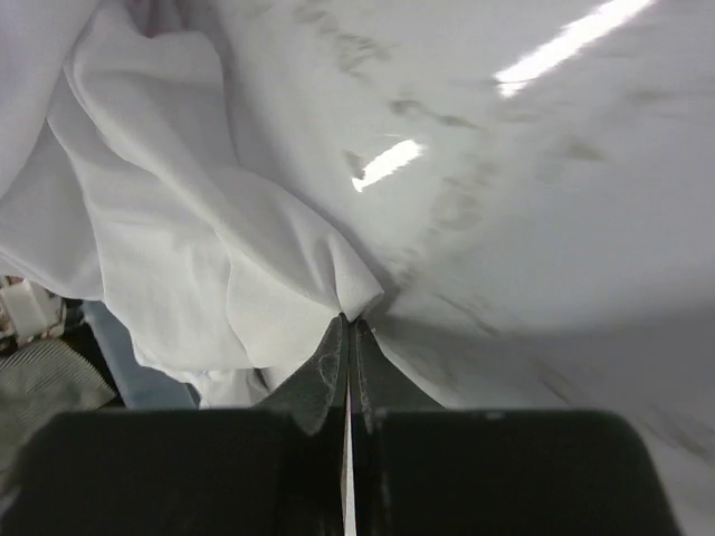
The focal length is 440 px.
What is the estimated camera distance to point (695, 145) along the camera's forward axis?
0.068m

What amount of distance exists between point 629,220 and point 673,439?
0.045m

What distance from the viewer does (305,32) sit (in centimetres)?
12.5

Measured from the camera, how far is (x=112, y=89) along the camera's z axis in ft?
0.510

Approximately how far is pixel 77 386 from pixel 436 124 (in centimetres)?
88.3

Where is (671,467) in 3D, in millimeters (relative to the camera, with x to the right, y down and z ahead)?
(64, 40, 88)

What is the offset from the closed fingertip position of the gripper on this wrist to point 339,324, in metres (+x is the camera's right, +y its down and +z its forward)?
(-0.003, -0.004, -0.013)

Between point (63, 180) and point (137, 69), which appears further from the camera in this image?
point (63, 180)

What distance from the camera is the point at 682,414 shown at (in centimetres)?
8.3

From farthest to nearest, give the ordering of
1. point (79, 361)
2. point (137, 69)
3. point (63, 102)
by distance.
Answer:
point (79, 361) > point (63, 102) > point (137, 69)

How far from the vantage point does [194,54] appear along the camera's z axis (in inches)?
6.34

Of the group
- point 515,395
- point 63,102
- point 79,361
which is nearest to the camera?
point 515,395

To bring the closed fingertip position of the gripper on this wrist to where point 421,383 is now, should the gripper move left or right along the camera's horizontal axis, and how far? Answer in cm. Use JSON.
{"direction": "right", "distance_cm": 2.3}

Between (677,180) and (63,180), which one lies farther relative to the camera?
(63,180)

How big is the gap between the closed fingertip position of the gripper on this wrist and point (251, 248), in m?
0.046

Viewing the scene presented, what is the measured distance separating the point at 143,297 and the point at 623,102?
0.782ft

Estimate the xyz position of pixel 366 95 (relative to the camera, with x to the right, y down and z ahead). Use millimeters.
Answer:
(3, -46, 116)

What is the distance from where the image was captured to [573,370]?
0.320ft

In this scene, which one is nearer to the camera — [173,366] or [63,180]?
[63,180]

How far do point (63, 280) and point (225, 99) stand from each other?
0.561 ft

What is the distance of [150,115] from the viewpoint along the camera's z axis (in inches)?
6.26

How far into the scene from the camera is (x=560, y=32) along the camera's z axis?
0.253ft

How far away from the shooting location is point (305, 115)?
0.452 feet

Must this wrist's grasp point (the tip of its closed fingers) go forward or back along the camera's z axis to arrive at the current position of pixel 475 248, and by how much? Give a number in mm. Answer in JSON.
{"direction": "back", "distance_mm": 42}

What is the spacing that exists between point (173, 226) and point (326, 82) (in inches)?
4.53

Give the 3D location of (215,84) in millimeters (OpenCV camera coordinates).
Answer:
(-54, -71, 168)
